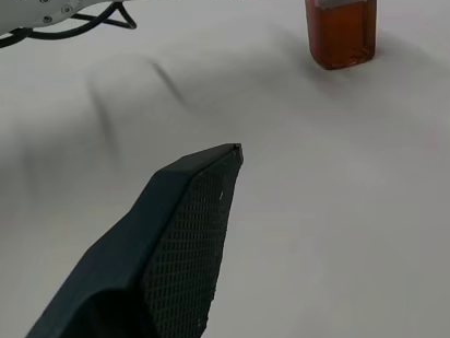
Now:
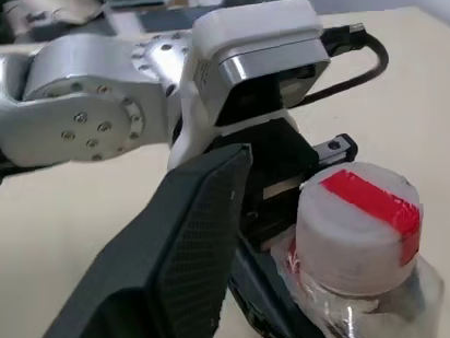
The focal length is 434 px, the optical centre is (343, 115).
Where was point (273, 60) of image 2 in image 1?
out of view
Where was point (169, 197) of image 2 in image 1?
on the gripper
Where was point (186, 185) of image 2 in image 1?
on the gripper
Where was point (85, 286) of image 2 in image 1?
on the gripper
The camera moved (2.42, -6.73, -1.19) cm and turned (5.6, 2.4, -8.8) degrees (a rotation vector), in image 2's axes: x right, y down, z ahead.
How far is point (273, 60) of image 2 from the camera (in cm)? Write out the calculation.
Same point in image 1: out of view, so can't triangulate
Depth ≈ 15.6 cm
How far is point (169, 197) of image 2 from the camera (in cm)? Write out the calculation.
Same point in image 1: it moves with the camera, so can't triangulate
Depth ≈ 7.2 cm
